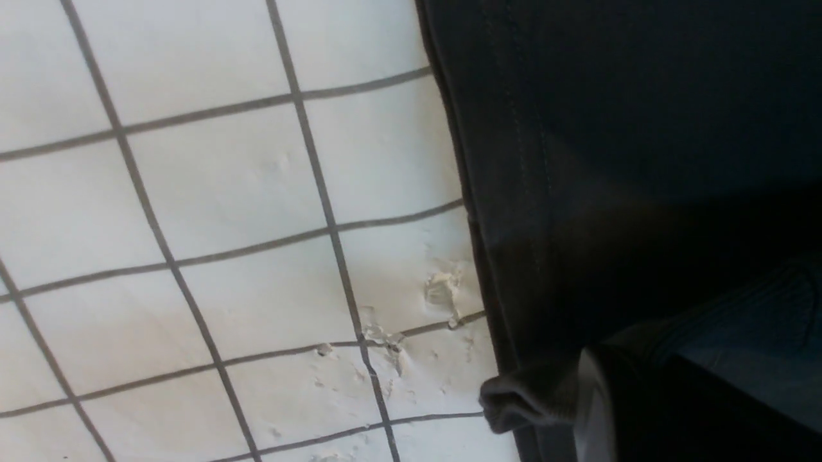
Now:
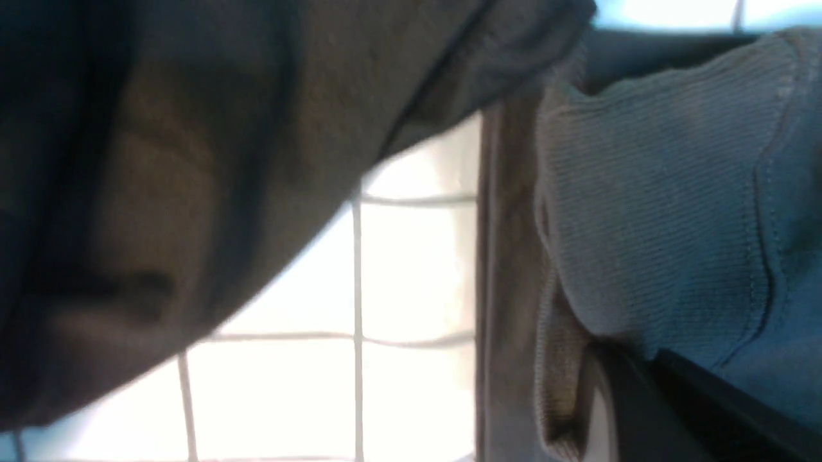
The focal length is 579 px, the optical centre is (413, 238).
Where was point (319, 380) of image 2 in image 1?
out of view
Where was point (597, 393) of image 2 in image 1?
on the gripper
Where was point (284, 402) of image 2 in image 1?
out of view
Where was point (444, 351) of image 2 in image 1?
out of view
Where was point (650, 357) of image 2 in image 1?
on the gripper
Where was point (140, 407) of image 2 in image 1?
out of view
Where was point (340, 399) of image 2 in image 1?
out of view
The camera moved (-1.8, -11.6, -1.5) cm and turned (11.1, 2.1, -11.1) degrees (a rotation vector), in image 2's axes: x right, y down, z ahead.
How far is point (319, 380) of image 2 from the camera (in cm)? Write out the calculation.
Same point in image 1: out of view, so can't triangulate
Estimated depth ~ 15.4 cm
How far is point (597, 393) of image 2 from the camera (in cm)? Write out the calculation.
Same point in image 1: it moves with the camera, so can't triangulate
Estimated depth ~ 11.1 cm
